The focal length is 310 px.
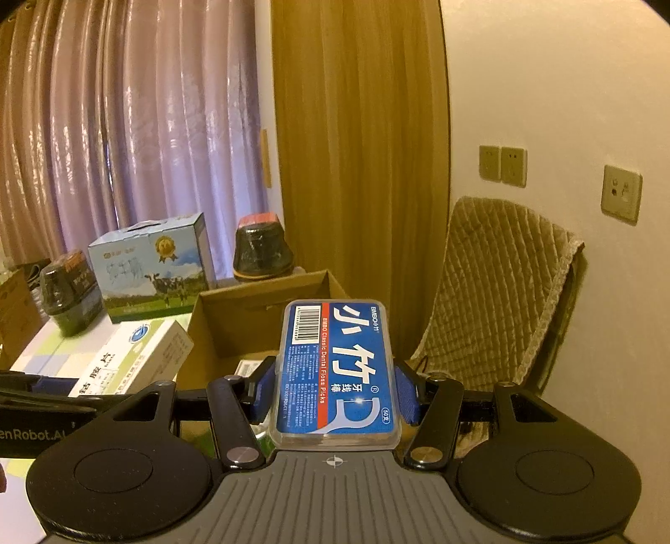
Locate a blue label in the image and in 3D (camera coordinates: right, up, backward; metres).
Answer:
(337, 368), at (0.002, -0.032, -0.122)

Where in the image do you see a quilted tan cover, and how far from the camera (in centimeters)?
(502, 293), 63.0 centimeters

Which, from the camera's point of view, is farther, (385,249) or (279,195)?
(385,249)

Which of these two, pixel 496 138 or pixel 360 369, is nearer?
pixel 360 369

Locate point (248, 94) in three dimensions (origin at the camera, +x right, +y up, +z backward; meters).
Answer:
(-0.401, 0.932, -1.254)

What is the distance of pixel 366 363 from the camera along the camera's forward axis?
4.90 inches

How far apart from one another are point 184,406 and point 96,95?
5.853 feet

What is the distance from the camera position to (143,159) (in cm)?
126.0

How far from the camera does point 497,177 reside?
65.9cm

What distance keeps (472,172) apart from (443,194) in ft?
0.429

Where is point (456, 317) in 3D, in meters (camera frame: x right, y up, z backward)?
(0.335, -0.076, -0.807)

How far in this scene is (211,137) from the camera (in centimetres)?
130.6

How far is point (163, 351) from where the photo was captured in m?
0.169

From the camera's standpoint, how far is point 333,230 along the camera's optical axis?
83.0 centimetres

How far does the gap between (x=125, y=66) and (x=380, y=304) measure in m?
1.769

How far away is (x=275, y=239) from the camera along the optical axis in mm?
601

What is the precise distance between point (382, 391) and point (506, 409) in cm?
5.3

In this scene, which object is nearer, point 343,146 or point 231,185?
point 343,146

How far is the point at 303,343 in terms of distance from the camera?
5.25 inches
